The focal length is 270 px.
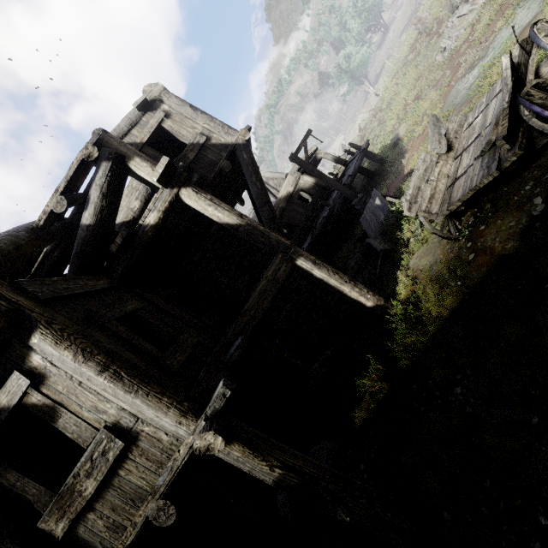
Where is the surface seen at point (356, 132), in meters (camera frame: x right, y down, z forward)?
(10.19, -17.47, 33.78)

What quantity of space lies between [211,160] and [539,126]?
6973 millimetres

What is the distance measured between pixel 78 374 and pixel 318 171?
11.7 meters

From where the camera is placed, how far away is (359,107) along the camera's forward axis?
2744 inches

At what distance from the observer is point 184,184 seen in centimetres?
561

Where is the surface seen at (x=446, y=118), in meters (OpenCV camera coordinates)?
(6.22, -5.60, 9.88)

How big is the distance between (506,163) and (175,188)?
5.37m

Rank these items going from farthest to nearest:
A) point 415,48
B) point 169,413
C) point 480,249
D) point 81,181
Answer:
1. point 415,48
2. point 81,181
3. point 480,249
4. point 169,413

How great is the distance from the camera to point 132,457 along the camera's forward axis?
10.7 ft

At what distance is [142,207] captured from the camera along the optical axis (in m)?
10.1

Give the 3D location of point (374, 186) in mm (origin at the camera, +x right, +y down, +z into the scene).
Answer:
(6013, -5245, 16375)

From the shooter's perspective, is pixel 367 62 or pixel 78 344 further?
pixel 367 62

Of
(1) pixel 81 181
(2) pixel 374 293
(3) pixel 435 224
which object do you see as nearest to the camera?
(2) pixel 374 293

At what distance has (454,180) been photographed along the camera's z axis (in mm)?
4781

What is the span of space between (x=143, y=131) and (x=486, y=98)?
812 cm

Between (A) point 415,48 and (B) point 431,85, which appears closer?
(B) point 431,85

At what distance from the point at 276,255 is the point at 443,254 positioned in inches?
127

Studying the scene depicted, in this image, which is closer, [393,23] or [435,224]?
[435,224]

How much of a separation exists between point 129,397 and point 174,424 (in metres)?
0.60

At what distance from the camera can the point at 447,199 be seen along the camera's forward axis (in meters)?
4.67

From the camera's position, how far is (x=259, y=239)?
18.5 feet

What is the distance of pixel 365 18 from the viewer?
237ft

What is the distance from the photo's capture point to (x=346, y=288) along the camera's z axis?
5625 millimetres
